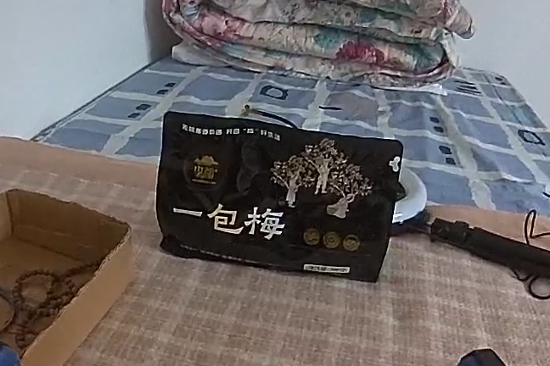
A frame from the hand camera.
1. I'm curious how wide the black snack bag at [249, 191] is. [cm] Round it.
Maybe 14 cm.
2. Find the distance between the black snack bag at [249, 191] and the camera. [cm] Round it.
Approximately 51 cm.
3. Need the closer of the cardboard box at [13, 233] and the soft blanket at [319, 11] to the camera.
Looks like the cardboard box.
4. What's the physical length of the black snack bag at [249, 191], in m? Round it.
Best guess, 0.23 m.
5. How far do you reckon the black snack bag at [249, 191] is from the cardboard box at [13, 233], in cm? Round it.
Looks like 26 cm.
